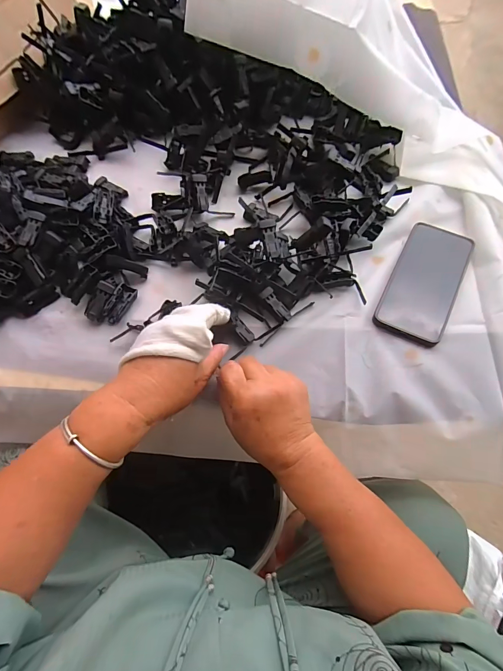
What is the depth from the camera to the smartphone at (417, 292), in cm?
40.5
